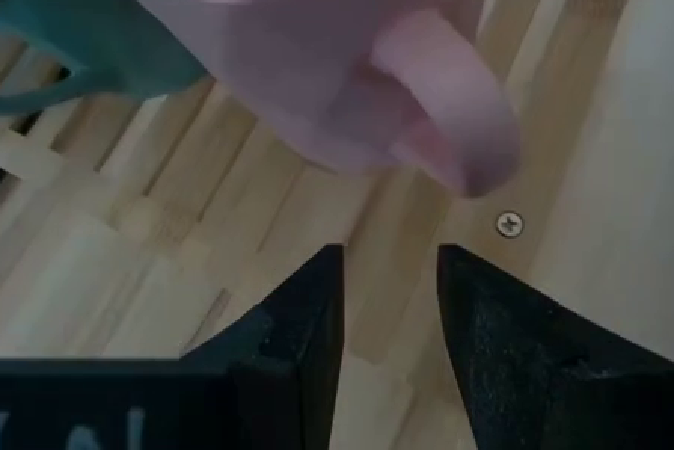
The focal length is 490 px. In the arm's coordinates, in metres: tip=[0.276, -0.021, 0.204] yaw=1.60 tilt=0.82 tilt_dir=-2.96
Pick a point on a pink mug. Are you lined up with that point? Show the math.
Pink mug: at (303, 30)
Spot straight below the gripper: (423, 366)
Offset right in the picture ≈ -0.010 m
Offset up in the picture ≈ 0.027 m
Picture right, in the arm's axes = (cos(yaw), sin(yaw)) = (cos(1.60), sin(1.60)) = (-0.029, 1.000)
Picture up, in the arm's axes = (-sin(yaw), cos(yaw)) = (-1.000, -0.029)
Move = offset right × picture right + offset up × picture up = -0.010 × (-0.029, 1.000) + 0.027 × (-1.000, -0.029) = (-0.027, -0.011) m
Target = tip + move = (0.276, -0.021) + (-0.027, -0.011) = (0.249, -0.032) m
Length of the move = √((-0.027)² + (-0.011)²) = 0.029 m
Lined up (within 0.02 m)? 0.029 ≥ 0.02, so no
